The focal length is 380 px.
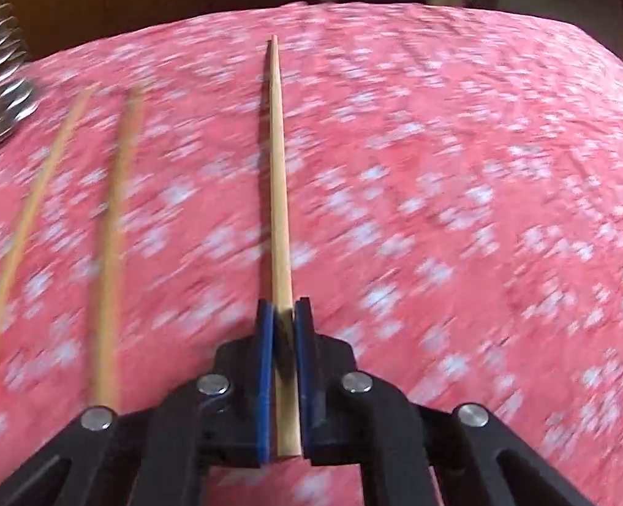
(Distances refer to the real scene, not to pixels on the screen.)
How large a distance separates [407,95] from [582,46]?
0.325 meters

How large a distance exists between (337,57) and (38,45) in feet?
4.373

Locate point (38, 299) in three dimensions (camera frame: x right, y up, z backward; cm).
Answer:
(-11.2, -2.2, -12.5)

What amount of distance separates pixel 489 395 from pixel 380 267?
0.064 m

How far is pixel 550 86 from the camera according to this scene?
238 mm

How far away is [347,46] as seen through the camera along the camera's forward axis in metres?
0.243

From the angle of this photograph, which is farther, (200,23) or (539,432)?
(200,23)

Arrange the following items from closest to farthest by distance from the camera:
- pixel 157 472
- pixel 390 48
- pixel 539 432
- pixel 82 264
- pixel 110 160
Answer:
pixel 157 472, pixel 539 432, pixel 82 264, pixel 110 160, pixel 390 48

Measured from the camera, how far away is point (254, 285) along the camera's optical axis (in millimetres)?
136

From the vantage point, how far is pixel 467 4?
20.66 inches

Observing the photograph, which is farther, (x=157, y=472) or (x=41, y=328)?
(x=41, y=328)

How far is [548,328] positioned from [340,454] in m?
0.106

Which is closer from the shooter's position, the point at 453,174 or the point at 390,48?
the point at 453,174

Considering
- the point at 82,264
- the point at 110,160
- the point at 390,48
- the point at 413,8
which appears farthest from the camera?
the point at 413,8

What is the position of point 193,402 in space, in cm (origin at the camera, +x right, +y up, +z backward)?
(-2.5, -3.2, -7.3)

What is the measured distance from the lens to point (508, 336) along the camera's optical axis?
0.417ft

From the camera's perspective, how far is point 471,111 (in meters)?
0.206

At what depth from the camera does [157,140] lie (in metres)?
0.179

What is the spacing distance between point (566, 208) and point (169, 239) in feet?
0.633

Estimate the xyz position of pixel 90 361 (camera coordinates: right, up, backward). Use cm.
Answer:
(-7.8, -4.1, -11.5)

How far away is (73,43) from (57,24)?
100 mm

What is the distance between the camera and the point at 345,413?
7.8cm

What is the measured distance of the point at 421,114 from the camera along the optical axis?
0.654 feet
